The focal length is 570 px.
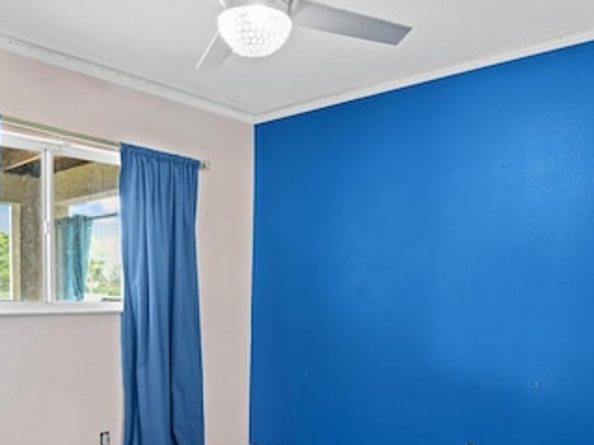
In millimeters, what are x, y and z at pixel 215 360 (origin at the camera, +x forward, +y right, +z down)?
(4364, -640, 1076)

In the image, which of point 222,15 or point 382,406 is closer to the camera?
point 222,15

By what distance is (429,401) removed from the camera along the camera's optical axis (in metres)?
3.64

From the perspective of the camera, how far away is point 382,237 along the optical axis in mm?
3974

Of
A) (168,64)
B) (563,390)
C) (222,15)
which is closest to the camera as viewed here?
(222,15)

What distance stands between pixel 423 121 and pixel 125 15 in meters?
1.94

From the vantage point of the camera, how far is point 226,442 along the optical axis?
4395 mm

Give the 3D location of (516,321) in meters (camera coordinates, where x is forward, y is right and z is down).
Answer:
(3.36, 1.28, 0.58)

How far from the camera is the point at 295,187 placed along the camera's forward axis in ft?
14.8

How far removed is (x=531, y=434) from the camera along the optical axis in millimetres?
3226

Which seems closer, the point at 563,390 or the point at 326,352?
the point at 563,390

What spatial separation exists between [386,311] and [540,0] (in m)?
2.03

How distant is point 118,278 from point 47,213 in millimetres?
656

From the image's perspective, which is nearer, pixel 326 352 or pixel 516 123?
pixel 516 123

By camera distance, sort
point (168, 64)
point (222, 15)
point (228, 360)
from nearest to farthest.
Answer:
point (222, 15)
point (168, 64)
point (228, 360)

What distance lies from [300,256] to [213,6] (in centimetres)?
202

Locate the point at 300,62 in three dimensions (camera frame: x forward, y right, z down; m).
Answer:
(3.71, 0.02, -1.00)

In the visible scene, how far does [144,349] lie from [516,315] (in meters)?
2.34

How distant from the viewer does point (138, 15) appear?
10.1 ft

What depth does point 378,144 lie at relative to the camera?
160 inches

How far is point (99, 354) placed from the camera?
362 centimetres

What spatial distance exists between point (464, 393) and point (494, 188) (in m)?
1.26

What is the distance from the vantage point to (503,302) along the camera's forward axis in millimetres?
3415
